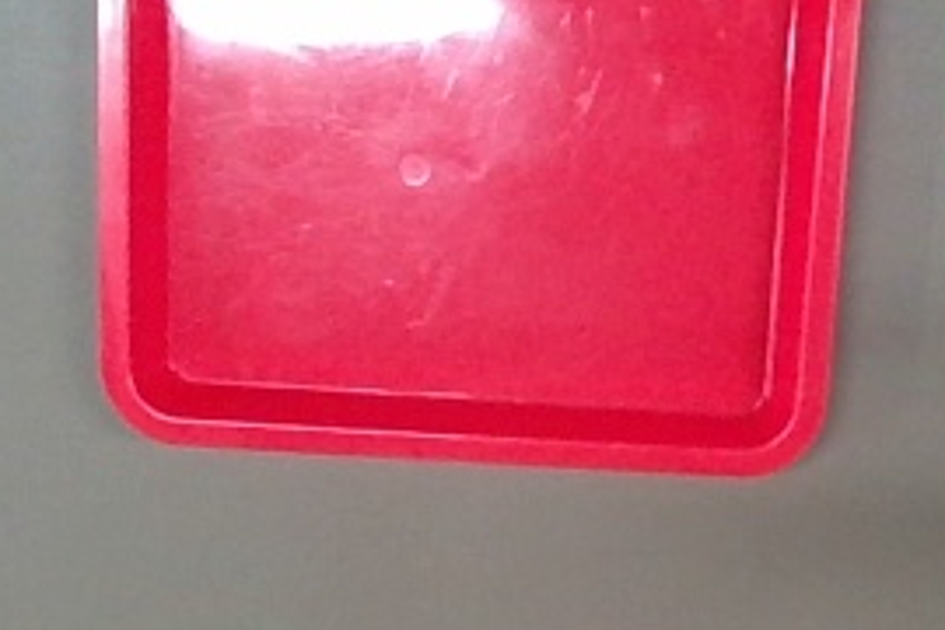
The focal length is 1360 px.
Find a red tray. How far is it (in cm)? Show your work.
Location: (474, 145)
Edge pixels: (100, 141), (844, 182)
Size in pixels = √((844 − 100)² + (182 − 141)²) = 745 px
True size ≈ 33.0 cm
Depth = focal length × true size / size in pixels = 1360 × 33.0 / 745 = 60.2 cm
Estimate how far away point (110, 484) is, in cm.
65.4
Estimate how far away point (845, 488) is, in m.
0.662
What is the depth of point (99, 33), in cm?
58.8
